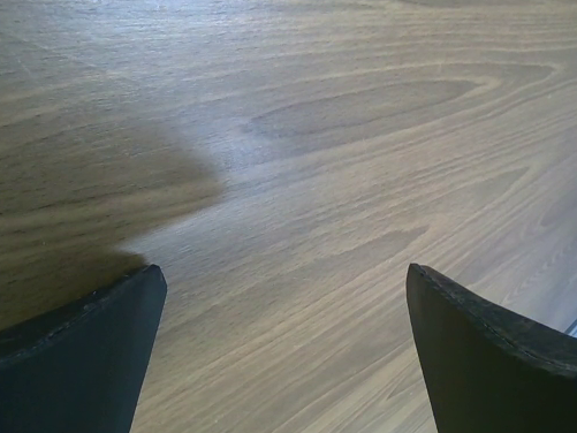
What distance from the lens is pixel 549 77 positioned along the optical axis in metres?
0.31

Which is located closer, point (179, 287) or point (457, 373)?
point (457, 373)

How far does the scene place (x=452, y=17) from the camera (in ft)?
0.70

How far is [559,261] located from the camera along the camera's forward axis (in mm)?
495

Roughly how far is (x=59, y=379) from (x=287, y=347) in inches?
5.51

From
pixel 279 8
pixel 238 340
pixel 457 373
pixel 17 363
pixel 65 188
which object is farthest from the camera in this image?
pixel 238 340

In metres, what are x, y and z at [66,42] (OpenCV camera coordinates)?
(-0.055, -0.043, 0.113)

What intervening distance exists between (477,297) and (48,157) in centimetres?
11.5

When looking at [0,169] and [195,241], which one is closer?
[0,169]

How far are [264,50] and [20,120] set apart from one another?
0.08m

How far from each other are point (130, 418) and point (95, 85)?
0.09 meters

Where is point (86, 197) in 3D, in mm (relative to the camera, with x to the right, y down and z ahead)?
(-57, -5, 130)

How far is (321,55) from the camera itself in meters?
0.17

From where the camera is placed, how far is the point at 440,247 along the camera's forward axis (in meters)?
0.29

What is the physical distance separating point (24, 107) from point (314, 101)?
0.324 ft

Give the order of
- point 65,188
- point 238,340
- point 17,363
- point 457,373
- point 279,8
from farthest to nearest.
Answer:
point 238,340 → point 279,8 → point 65,188 → point 457,373 → point 17,363

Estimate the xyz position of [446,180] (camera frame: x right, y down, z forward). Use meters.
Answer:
(0.093, -0.021, 0.263)

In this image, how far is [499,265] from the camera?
37.2 cm

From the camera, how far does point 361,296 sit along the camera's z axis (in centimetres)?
24.4

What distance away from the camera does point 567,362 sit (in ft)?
0.22

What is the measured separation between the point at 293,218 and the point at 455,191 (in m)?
0.13

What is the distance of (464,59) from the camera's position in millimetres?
233

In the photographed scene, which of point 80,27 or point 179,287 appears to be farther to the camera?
point 179,287
